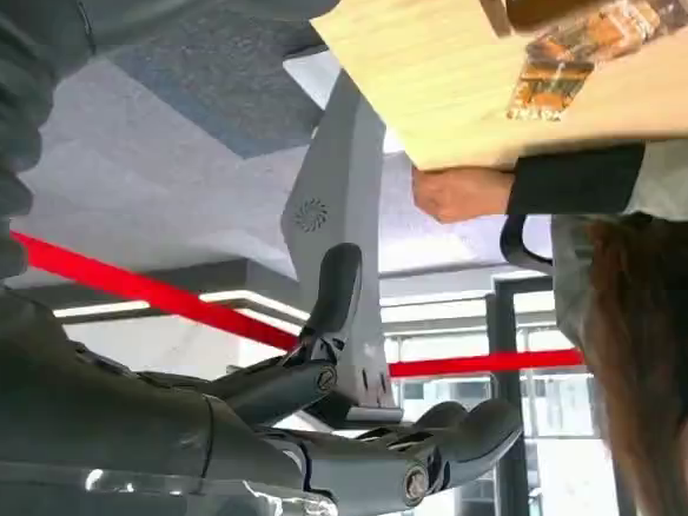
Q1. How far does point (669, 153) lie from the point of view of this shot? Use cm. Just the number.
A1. 47.9

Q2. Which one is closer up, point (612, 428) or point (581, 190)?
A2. point (581, 190)

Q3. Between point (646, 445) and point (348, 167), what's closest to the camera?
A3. point (646, 445)

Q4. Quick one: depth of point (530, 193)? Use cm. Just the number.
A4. 52.6

